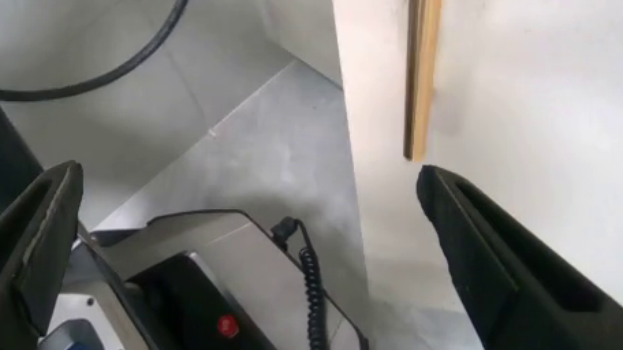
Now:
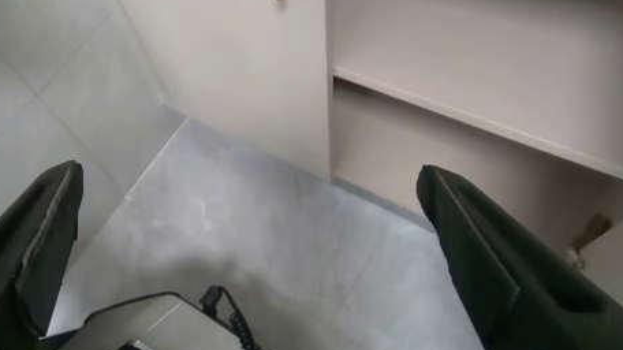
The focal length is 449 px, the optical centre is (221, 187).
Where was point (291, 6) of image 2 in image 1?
out of view
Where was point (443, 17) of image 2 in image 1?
out of view
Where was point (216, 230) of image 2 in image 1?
[295, 184]
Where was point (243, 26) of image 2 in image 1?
out of view
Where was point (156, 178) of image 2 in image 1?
[246, 118]
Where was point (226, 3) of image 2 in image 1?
out of view
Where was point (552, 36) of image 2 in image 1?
out of view
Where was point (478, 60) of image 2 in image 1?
out of view
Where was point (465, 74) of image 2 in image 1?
out of view
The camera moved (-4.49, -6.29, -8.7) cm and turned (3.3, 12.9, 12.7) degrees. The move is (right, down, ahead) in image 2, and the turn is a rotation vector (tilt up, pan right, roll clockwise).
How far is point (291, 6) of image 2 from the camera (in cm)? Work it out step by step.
Same point in image 1: out of view, so can't triangulate
Depth by eye ≈ 48.9 cm
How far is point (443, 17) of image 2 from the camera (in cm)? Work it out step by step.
Same point in image 1: out of view, so can't triangulate
Depth by eye ≈ 65.0 cm
